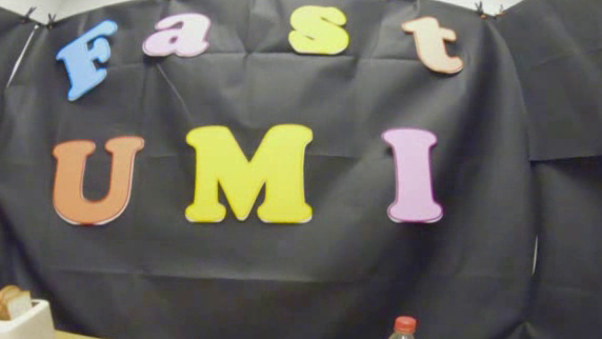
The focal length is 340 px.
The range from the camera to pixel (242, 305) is 843 mm.
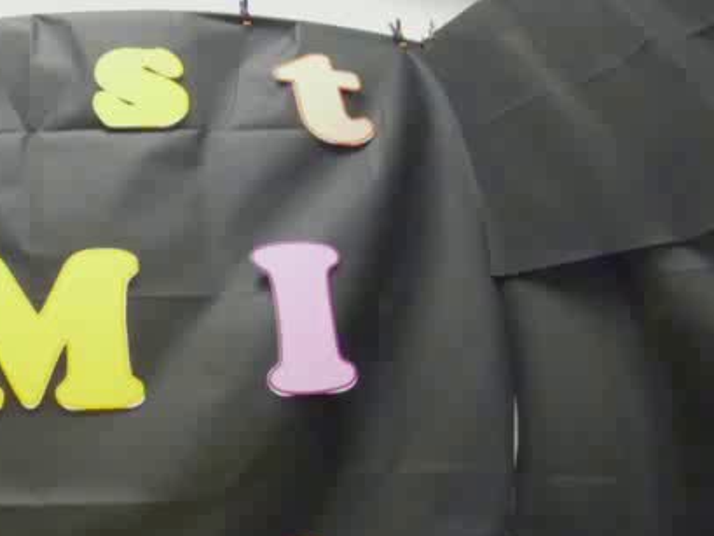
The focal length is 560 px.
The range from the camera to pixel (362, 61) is 1402 mm.
